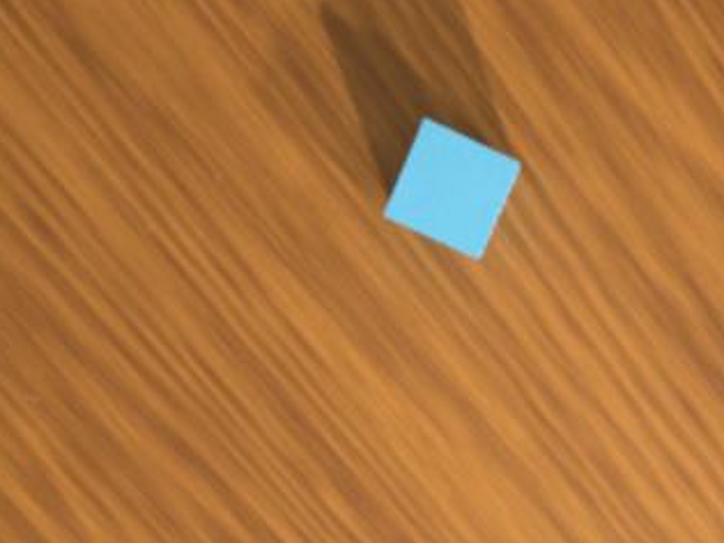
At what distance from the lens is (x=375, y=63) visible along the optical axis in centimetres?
20.4

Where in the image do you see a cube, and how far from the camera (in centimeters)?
(451, 189), 17.9 centimeters

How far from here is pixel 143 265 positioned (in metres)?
0.215

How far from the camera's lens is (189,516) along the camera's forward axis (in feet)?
0.710

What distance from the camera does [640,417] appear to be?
19.6cm

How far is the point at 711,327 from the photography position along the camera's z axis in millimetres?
192

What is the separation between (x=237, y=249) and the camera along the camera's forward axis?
21.1 centimetres
